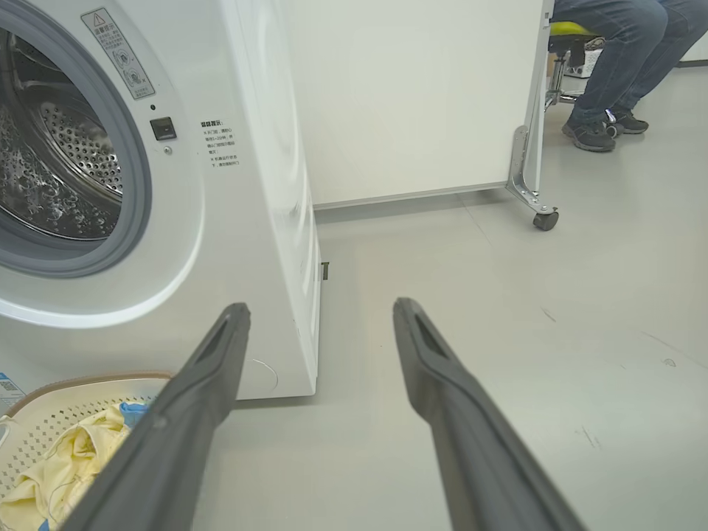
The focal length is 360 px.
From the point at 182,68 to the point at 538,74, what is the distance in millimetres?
912

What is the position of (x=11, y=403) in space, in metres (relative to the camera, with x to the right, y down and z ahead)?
(-0.597, 0.243, 0.576)

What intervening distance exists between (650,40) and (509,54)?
0.638 m

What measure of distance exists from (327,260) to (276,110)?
0.524 meters

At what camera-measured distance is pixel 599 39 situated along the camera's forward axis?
1301 mm

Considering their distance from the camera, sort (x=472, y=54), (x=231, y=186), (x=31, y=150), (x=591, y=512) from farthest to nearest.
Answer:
(x=472, y=54)
(x=31, y=150)
(x=591, y=512)
(x=231, y=186)

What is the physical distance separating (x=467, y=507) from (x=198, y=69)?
1.202 feet

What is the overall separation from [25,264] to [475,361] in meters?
0.695

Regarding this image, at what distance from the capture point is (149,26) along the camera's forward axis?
0.955ft

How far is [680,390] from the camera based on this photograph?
57.5cm

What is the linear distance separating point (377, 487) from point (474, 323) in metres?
0.361

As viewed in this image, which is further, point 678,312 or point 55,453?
point 678,312

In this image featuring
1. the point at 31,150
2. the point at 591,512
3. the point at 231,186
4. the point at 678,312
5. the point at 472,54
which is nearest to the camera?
the point at 231,186

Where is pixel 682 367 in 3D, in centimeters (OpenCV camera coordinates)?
(52.0, 16.2, 60.6)

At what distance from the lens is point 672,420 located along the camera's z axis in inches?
21.16

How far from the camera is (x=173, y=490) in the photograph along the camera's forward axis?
0.194ft

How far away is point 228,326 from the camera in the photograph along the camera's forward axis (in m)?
0.095

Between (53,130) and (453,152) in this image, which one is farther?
(453,152)

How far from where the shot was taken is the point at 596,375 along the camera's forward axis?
61.3 cm

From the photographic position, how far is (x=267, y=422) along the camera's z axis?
0.582 meters

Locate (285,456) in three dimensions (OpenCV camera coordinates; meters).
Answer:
(-0.102, 0.283, 0.535)

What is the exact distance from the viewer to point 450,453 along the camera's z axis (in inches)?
2.84
